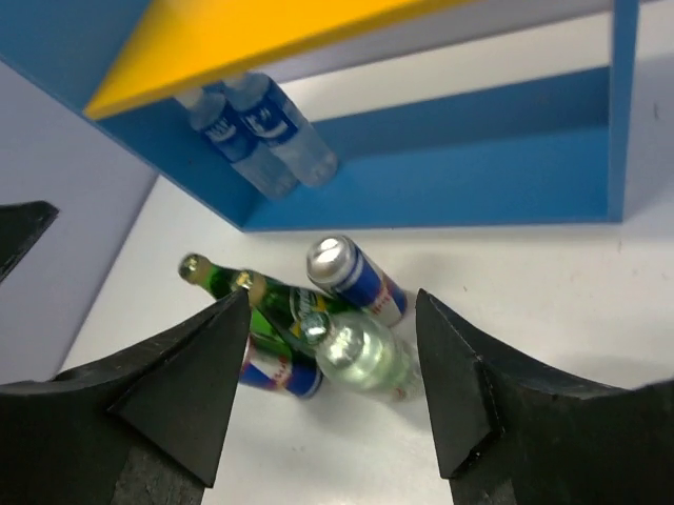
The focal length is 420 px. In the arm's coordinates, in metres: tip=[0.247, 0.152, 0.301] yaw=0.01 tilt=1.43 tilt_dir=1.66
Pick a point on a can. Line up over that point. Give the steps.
Can: pixel (340, 268)
Where the gripper would land: (505, 416)
Error right in the image: about -0.091 m
Error up in the image: about 0.111 m
Image right, in the arm's axes = (cos(yaw), sin(yaw)) = (cos(0.01), sin(0.01)) = (1.000, 0.010)
Image up, in the arm's axes = (-sin(yaw), cos(yaw)) = (-0.010, 1.000)
Move = error right * image right + error up * image up = -0.091 * (1.000, 0.010) + 0.111 * (-0.010, 1.000) = (-0.092, 0.110) m
New position = tip + move = (0.247, 0.152) + (-0.092, 0.110) = (0.155, 0.262) m
Length of the move = sqrt((-0.092)^2 + 0.110^2) = 0.143 m
Already lined up (within 0.02 m)? 0.143 >= 0.02, so no
